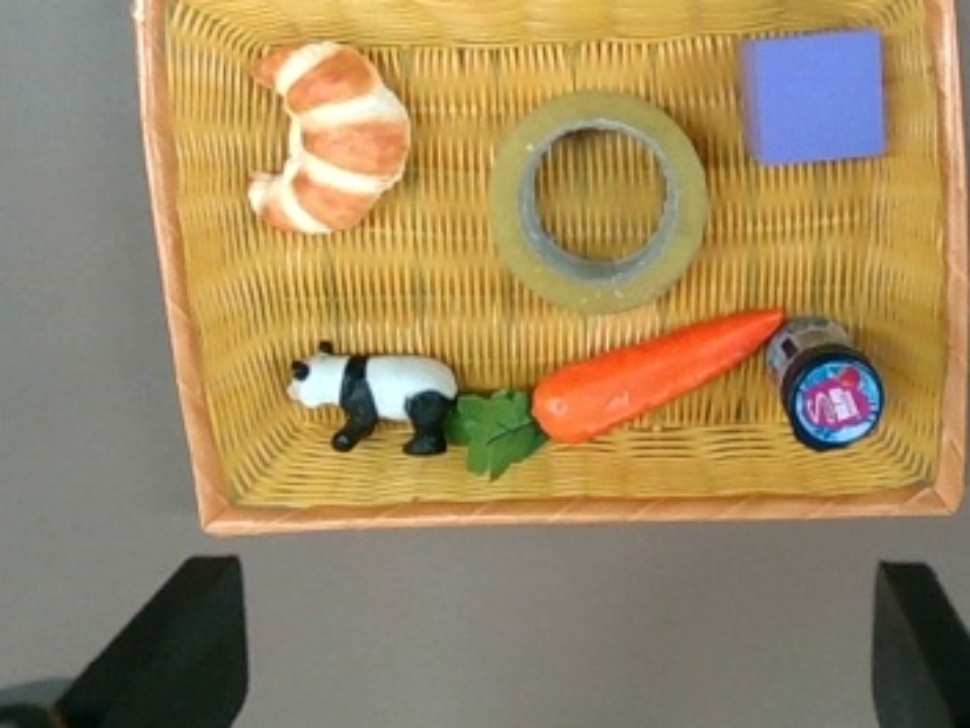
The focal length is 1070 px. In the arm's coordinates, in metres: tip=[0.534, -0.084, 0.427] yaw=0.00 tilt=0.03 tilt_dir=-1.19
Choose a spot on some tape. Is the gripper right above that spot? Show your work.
Tape: pixel (571, 279)
Going straight down, the gripper lands at: (600, 247)
Gap right in the image ~ -0.014 m
Gap up in the image ~ -0.010 m
Image right, in the arm's axes = (cos(yaw), sin(yaw)) = (cos(0.00), sin(0.00)) = (1.000, 0.000)
Image up, in the arm's axes = (-sin(yaw), cos(yaw)) = (0.000, 1.000)
Move = gap right * image right + gap up * image up = -0.014 * (1.000, 0.000) + (-0.010) * (0.000, 1.000) = (-0.014, -0.010) m
Goal = tip + move = (0.534, -0.084) + (-0.014, -0.010) = (0.520, -0.094) m
Length of the move = sqrt((-0.014)**2 + (-0.010)**2) = 0.017 m
Lined up (within 0.02 m)? 0.017 < 0.02, so yes
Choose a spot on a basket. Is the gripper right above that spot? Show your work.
Basket: pixel (858, 244)
Going straight down, the gripper lands at: (600, 247)
Gap right in the image ~ 0.141 m
Gap up in the image ~ 0.000 m
Image right, in the arm's axes = (cos(yaw), sin(yaw)) = (cos(0.00), sin(0.00)) = (1.000, 0.000)
Image up, in the arm's axes = (-sin(yaw), cos(yaw)) = (0.000, 1.000)
Move = gap right * image right + gap up * image up = 0.141 * (1.000, 0.000) + 0.000 * (0.000, 1.000) = (0.141, 0.000) m
Goal = tip + move = (0.534, -0.084) + (0.141, 0.000) = (0.675, -0.084) m
Length of the move = sqrt(0.141**2 + 0.000**2) = 0.141 m
Lined up (within 0.02 m)? 0.141 >= 0.02, so no
